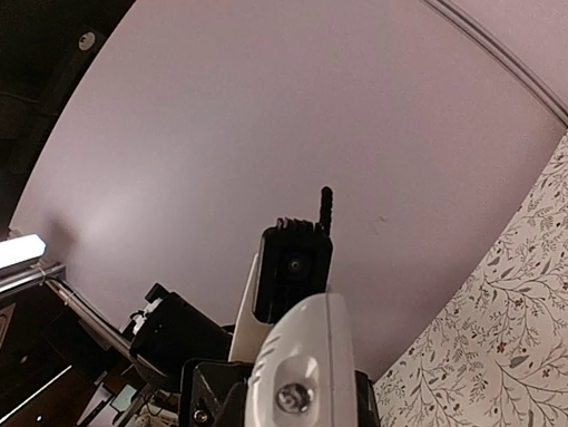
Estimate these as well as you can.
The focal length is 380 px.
Of point <232, 90> and point <20, 309>, which is a longer way from the camera? Tell me briefly.
=> Of point <232, 90> and point <20, 309>, the one sitting further away is point <20, 309>.
How much distance lies between point <244, 124> and point <383, 351>, point to point? (in mm) A rough figure will do. Tell me briefly.
=> Straight-line distance, point <244, 124> to point <383, 351>: 559 millimeters.
Tell me the distance from the viewpoint to point <388, 288>. (in mm) A rough figure will do. Tell me briefly.
=> Seen from the camera, point <388, 288> lies at a depth of 751 millimeters.
